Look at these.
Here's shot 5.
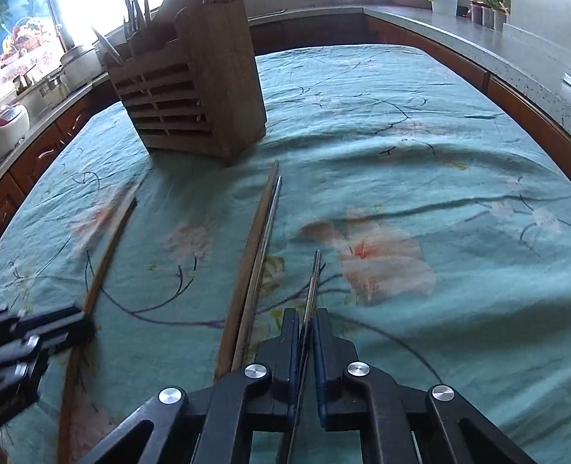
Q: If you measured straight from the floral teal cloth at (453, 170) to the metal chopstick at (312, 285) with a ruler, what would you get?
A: around 0.137 meters
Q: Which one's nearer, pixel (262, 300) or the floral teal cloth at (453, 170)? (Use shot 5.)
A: pixel (262, 300)
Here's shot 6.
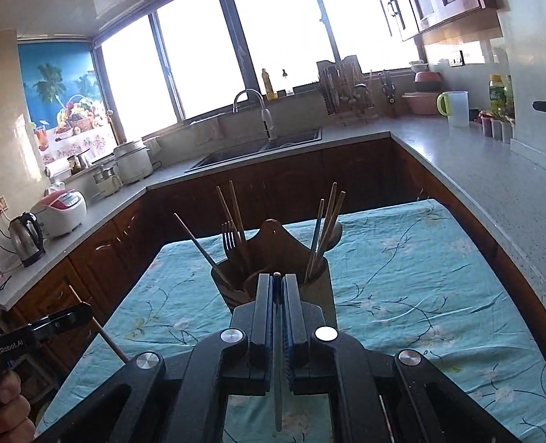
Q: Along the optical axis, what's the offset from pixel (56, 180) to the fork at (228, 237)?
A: around -0.998 meters
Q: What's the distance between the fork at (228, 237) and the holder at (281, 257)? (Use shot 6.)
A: around 0.089 meters
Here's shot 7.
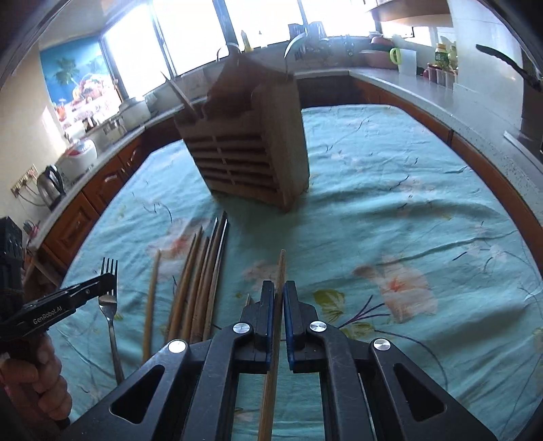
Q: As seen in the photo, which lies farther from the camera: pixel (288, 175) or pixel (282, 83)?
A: pixel (288, 175)
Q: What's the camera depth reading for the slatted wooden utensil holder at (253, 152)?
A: around 0.197 meters
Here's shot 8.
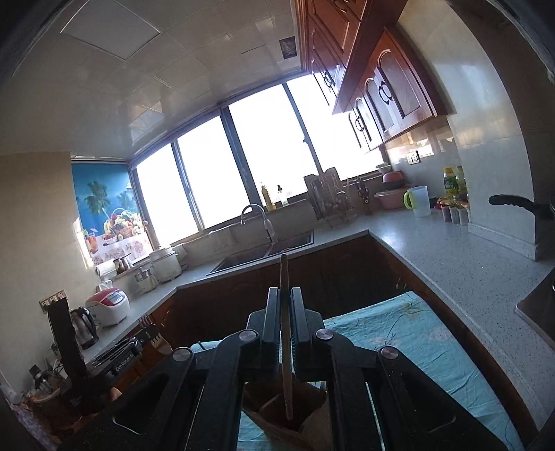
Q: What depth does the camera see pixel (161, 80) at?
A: around 1.048 meters
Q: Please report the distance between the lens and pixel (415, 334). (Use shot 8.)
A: around 0.401 meters
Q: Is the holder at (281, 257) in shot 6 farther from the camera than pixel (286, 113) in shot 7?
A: yes
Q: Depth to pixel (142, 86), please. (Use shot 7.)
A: around 1.464 meters
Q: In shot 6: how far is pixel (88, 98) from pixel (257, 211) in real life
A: around 1.851 meters
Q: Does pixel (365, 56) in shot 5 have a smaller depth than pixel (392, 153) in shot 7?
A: no
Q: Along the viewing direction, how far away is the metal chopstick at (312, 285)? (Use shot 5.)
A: around 0.140 meters
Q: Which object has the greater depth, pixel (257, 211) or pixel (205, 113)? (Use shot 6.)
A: pixel (205, 113)
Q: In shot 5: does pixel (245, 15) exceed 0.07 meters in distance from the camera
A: yes
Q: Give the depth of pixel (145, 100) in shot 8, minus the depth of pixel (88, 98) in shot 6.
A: -0.626 meters
